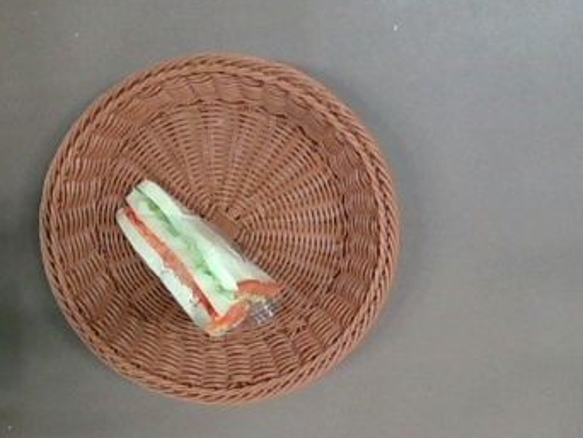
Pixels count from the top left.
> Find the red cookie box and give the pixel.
I can't spot any red cookie box.
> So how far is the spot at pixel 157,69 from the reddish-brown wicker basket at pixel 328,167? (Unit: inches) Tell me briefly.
~6.5 inches
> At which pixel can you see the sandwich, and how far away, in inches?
195,258, 19.5 inches
